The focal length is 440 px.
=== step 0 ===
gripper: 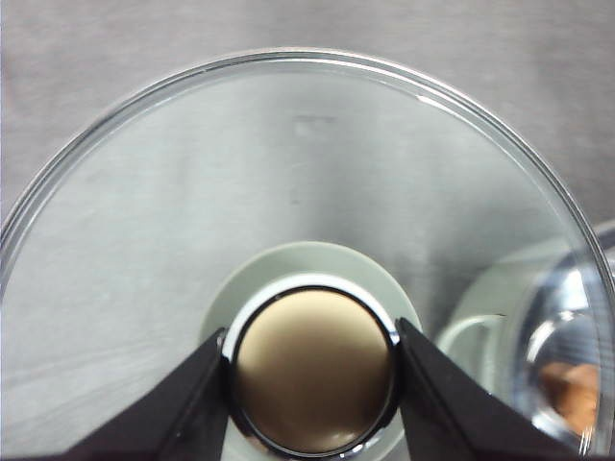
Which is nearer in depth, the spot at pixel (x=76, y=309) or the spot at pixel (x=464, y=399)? spot at pixel (x=464, y=399)
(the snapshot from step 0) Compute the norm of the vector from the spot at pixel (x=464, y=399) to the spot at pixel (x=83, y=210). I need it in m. 0.422
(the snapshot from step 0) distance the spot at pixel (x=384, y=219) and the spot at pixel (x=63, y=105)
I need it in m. 0.342
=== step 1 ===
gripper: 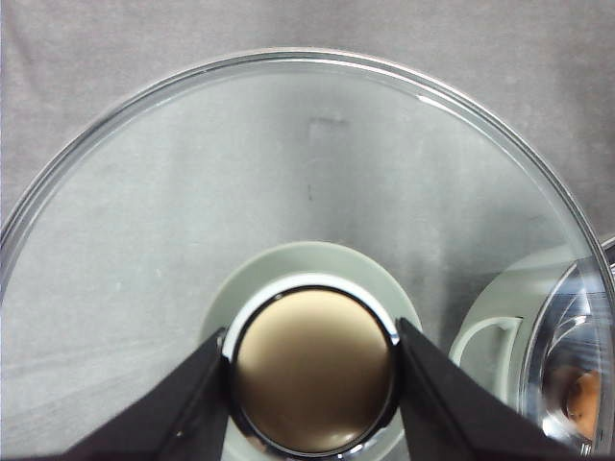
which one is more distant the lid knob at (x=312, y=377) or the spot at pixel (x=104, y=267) spot at pixel (x=104, y=267)
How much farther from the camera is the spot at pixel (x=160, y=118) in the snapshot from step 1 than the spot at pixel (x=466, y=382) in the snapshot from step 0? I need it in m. 0.351
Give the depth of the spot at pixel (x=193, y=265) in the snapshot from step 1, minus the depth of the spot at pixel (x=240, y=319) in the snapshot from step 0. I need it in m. 0.299
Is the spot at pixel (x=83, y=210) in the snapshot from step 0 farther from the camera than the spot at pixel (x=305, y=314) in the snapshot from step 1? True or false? True.
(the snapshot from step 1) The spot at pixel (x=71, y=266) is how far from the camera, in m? 0.397
